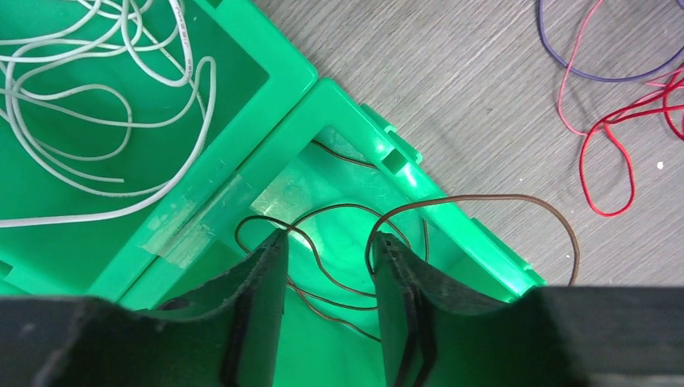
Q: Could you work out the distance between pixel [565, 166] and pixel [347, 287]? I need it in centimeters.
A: Around 15.7 cm, point to point.
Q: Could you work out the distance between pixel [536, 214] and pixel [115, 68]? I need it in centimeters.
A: Around 25.0 cm, point to point.
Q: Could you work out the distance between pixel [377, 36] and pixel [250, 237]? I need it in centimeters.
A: Around 12.9 cm, point to point.
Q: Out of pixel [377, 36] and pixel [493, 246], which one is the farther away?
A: pixel [377, 36]
